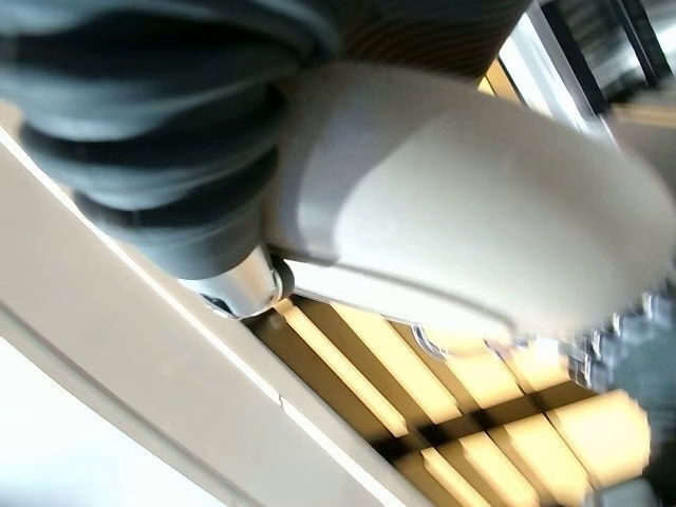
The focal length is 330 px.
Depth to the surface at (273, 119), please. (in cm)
Estimated at 6.7 cm.
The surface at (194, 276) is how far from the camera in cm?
Roughly 9.0 cm from the viewpoint.
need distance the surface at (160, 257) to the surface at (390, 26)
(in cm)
It's about 8.9 cm.
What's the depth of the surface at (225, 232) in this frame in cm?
It's 7.9 cm away.
